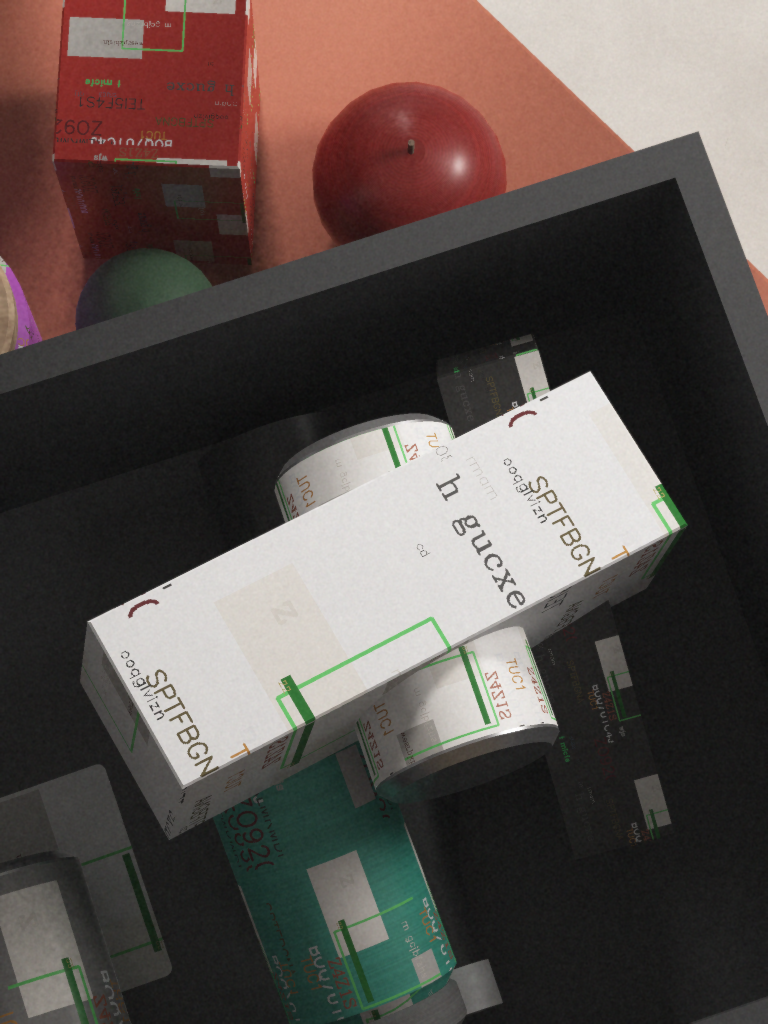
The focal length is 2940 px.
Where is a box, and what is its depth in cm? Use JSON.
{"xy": [373, 599], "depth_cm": 97.8}
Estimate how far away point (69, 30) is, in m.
1.074
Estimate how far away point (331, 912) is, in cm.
102.4
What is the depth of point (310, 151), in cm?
119.4
